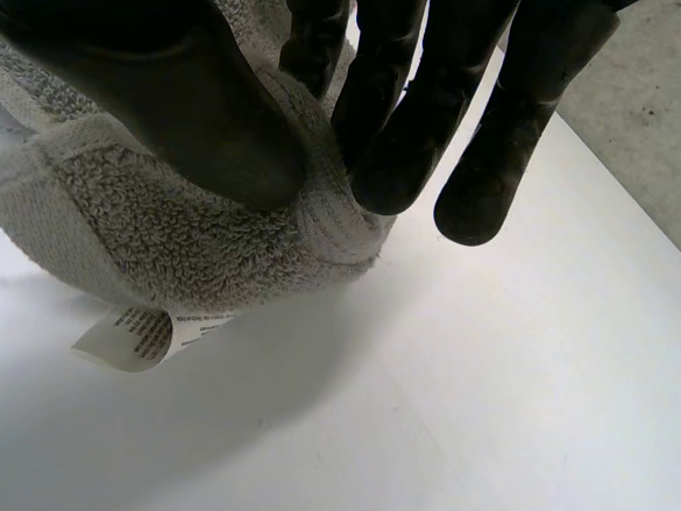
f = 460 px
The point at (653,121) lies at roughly 57 centimeters from the camera.
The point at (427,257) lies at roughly 28 centimeters from the camera.
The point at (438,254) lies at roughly 28 centimeters from the camera.
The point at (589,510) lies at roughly 23 centimeters from the camera.
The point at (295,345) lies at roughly 19 centimeters from the camera.
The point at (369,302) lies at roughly 23 centimeters from the camera.
